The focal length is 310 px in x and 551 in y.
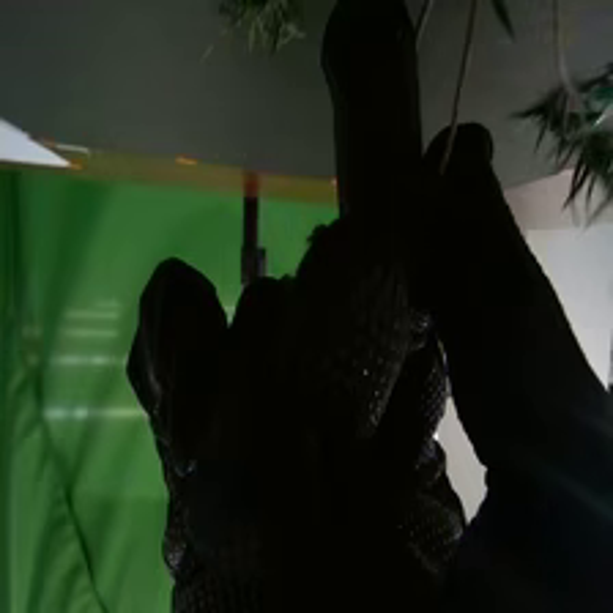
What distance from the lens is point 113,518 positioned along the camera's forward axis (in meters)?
1.239

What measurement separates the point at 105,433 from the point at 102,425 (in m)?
0.021

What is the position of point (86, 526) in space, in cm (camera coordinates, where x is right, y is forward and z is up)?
(-88.3, 121.1, -49.5)

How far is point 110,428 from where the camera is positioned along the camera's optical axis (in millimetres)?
1212

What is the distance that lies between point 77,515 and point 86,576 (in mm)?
145

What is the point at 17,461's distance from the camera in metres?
1.129

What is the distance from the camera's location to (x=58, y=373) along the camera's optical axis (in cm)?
114.7

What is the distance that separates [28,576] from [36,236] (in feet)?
2.376

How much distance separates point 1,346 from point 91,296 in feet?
0.979

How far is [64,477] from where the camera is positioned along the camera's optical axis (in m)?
1.176

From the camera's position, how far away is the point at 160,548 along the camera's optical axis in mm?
1299

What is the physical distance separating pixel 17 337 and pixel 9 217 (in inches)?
9.50

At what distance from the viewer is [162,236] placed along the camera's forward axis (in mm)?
1203

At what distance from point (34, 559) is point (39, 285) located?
23.22 inches

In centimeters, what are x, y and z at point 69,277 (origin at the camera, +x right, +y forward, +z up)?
(-88.7, 113.5, 5.5)

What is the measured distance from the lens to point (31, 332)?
111.5 cm

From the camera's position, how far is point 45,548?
117.5cm

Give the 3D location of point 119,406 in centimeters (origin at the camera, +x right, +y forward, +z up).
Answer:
(-75.2, 121.4, -22.7)
